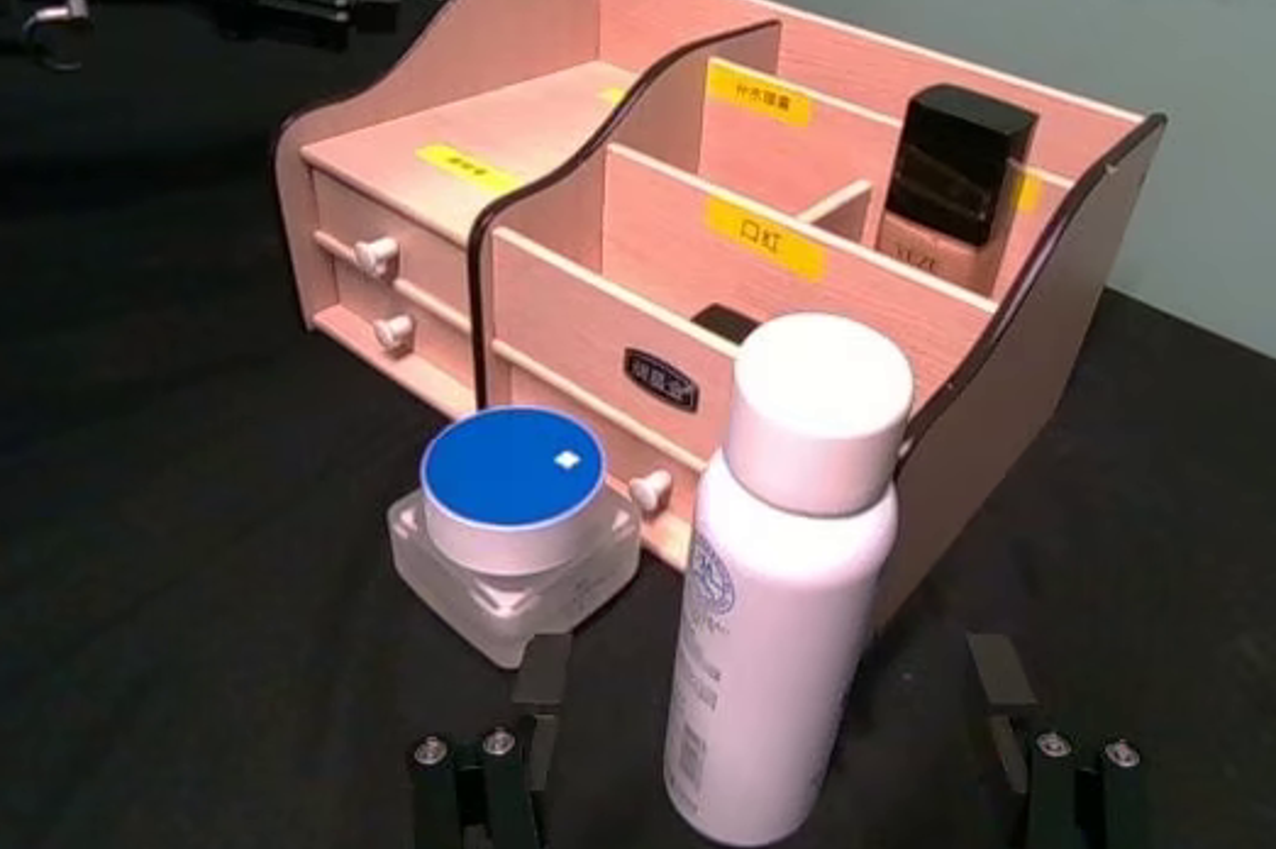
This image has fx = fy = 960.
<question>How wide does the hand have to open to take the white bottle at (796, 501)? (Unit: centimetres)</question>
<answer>Looks like 3.9 cm.</answer>
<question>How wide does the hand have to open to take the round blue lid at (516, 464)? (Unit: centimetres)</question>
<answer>Looks like 5.2 cm.</answer>
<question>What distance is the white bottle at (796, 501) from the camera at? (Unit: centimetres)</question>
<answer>Its depth is about 18.5 cm.</answer>
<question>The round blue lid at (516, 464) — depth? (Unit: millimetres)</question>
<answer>284 mm or so.</answer>
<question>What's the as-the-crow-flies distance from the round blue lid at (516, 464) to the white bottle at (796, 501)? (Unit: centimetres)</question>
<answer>About 12.4 cm apart.</answer>
